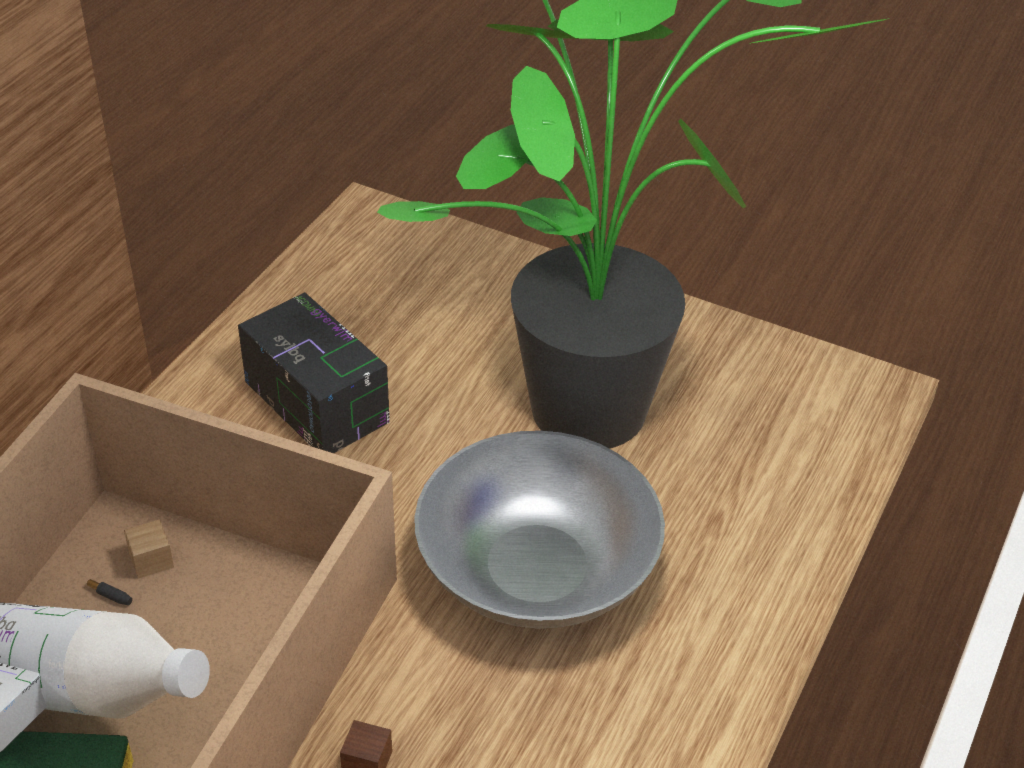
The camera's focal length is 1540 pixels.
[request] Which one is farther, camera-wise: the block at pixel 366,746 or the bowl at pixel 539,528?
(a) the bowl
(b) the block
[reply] a
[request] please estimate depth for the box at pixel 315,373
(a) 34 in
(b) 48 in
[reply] b
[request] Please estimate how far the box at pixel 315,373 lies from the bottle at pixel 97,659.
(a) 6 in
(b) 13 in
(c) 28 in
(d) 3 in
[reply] b
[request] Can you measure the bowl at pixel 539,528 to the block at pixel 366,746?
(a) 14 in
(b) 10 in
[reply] b
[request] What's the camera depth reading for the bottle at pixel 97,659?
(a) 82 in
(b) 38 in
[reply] b
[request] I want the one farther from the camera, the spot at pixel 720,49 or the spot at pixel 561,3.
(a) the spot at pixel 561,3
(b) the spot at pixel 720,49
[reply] a
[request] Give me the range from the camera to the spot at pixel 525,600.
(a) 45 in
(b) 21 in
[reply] a
